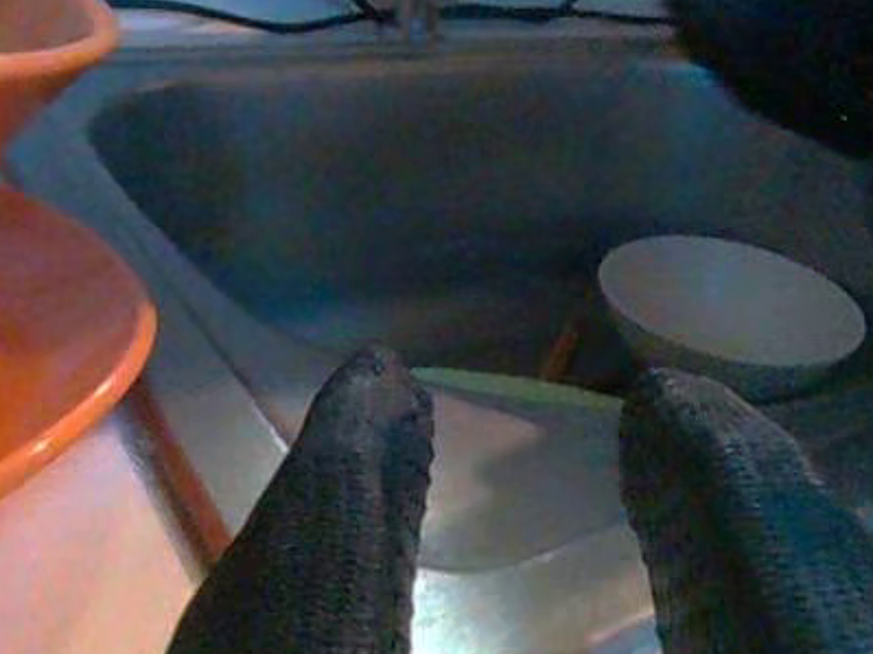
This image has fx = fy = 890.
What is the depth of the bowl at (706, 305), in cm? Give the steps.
Actual size ≈ 15.7 cm
Edges: (601, 269), (847, 355)
Apparent size = √((847 - 601)² + (355 - 269)²) = 261 px
Distance from the camera = focal length · actual size / apparent size = 890 · 15.7 / 261 = 53.5 cm
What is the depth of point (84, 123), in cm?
35.0
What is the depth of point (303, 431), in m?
0.085
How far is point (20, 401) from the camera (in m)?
0.149
